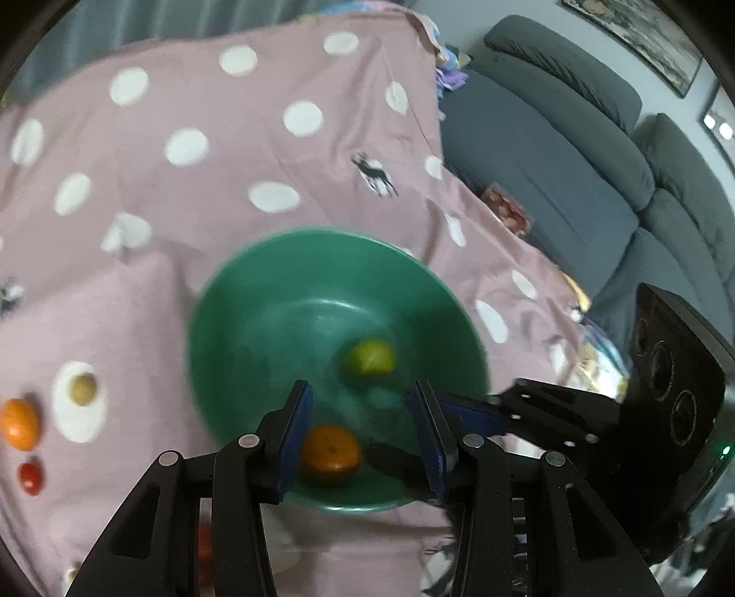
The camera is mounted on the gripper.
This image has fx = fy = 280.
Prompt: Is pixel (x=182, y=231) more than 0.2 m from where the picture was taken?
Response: Yes.

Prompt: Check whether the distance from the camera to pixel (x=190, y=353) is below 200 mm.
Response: Yes.

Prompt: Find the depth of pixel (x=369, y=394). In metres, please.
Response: 0.242 m.

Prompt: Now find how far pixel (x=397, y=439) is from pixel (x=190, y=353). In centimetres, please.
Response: 17.3 cm.

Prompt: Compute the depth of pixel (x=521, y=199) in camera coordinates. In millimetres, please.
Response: 520 mm.

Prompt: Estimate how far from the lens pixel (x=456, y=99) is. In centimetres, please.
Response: 54.5 cm.

